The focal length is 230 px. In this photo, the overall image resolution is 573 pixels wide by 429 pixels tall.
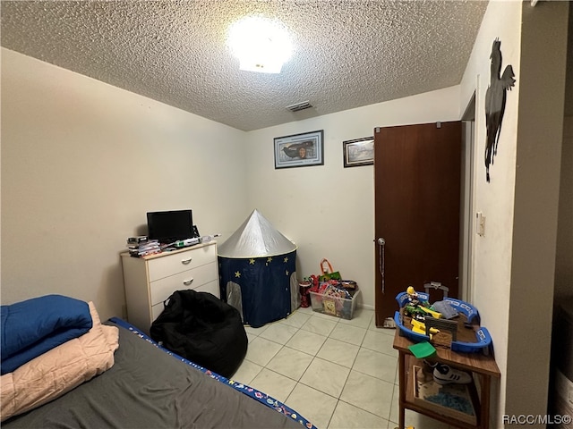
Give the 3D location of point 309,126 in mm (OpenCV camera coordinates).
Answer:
(290, -1121, 2861)

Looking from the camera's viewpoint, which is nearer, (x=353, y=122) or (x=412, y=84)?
(x=412, y=84)

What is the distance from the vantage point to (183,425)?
0.93 m

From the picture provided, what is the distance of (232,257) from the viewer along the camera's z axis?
7.88 feet

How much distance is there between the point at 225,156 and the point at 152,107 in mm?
1001

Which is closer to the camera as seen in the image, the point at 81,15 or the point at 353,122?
the point at 81,15

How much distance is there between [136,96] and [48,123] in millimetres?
729

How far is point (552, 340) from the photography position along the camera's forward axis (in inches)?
36.8

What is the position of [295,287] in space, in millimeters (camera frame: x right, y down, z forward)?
(114, 883, 2723)

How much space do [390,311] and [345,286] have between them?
544mm

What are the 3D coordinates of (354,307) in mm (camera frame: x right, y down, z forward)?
(783, 1070, 2572)

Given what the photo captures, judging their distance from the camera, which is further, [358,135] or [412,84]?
[358,135]

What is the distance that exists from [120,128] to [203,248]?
4.21 ft

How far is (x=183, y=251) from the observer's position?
2043 mm

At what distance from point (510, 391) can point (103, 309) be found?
2.58 meters

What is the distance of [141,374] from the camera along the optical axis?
1211 mm

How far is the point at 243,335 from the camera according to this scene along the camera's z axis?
1882 millimetres

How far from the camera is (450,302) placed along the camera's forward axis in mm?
1393

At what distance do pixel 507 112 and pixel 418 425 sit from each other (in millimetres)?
1663

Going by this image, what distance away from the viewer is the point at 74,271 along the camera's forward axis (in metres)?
1.71

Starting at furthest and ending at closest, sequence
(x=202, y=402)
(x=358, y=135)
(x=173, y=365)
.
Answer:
(x=358, y=135) > (x=173, y=365) > (x=202, y=402)

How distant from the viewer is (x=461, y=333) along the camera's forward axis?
3.68ft

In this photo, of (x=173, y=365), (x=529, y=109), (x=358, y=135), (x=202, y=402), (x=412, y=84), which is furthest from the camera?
(x=358, y=135)
